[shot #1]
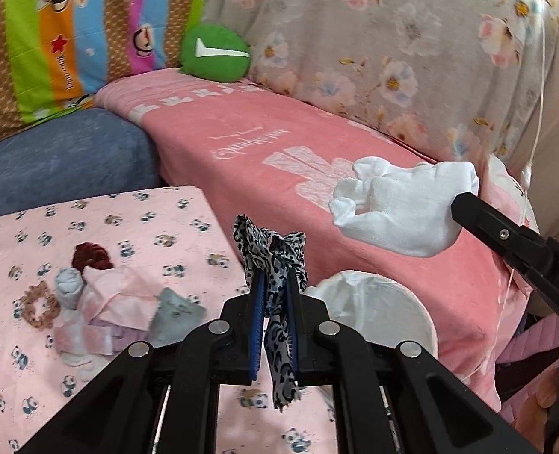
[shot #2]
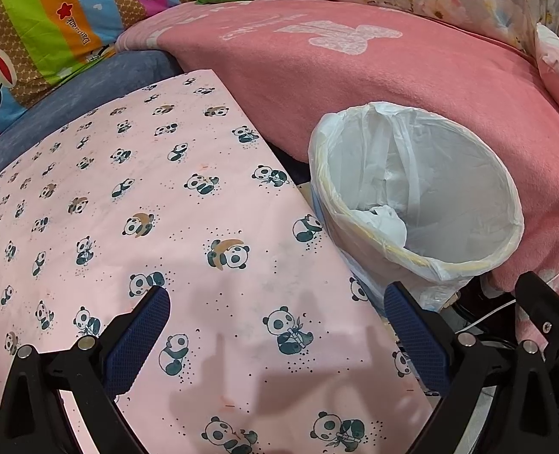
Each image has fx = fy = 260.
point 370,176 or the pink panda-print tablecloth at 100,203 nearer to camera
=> the pink panda-print tablecloth at 100,203
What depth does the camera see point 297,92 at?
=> 16.7 in
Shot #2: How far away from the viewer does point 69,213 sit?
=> 9.7 in
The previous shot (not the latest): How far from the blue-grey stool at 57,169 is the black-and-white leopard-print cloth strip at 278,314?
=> 28.0 in
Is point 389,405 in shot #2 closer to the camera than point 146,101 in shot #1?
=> yes
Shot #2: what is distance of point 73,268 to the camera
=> 8.0 in
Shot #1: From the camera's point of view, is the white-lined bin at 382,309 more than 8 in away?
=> yes
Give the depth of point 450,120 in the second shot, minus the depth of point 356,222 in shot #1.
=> 4.7 in
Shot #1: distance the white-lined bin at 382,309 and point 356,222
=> 15.8 in
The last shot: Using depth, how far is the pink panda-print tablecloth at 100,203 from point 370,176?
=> 14.4 in
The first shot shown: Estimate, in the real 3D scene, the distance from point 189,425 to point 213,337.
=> 1.3 in
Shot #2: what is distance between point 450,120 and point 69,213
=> 19.8 in
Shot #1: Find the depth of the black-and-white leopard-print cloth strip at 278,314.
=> 4.3 in
